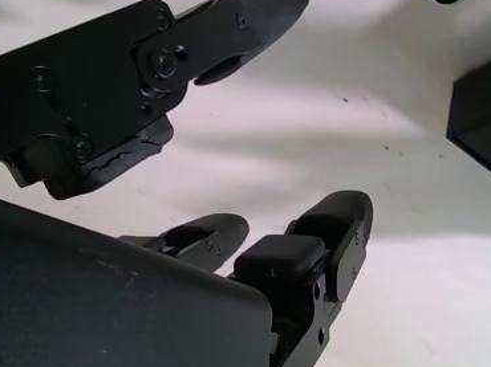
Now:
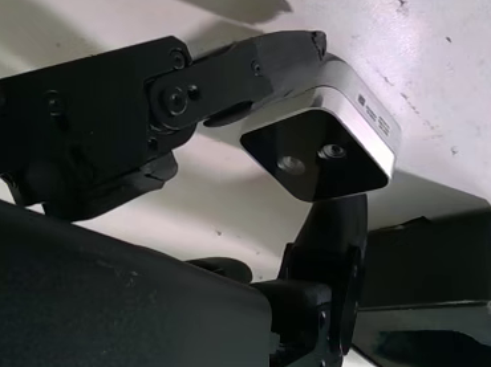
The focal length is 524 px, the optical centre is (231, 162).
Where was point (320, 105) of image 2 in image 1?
out of view
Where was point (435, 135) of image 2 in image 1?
out of view
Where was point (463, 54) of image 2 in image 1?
out of view
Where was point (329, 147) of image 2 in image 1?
out of view
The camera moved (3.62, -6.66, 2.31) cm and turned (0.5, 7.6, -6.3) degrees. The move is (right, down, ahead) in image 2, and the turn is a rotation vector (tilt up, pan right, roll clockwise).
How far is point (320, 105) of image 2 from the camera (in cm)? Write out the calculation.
Match in image 1: out of view, so can't triangulate
Depth ≈ 15.3 cm
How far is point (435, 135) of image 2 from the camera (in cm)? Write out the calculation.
Match in image 1: out of view, so can't triangulate
Depth ≈ 17.4 cm
